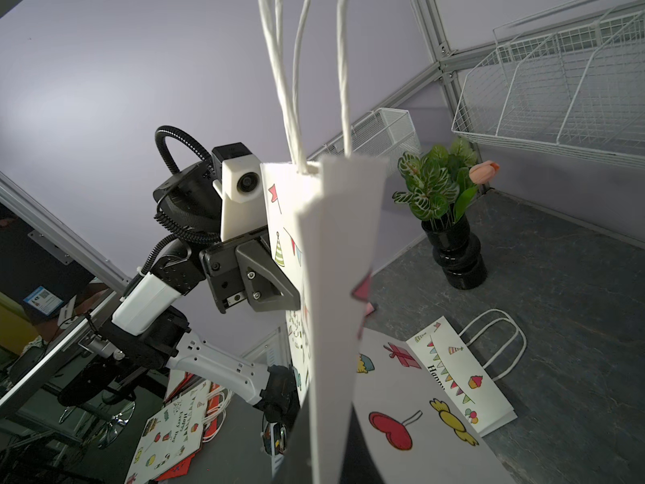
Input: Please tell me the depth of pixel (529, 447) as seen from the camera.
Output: Estimated at 407 millimeters.
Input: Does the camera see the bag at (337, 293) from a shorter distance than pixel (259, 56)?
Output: Yes.
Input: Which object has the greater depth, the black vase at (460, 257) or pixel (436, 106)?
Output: Pixel (436, 106), by depth.
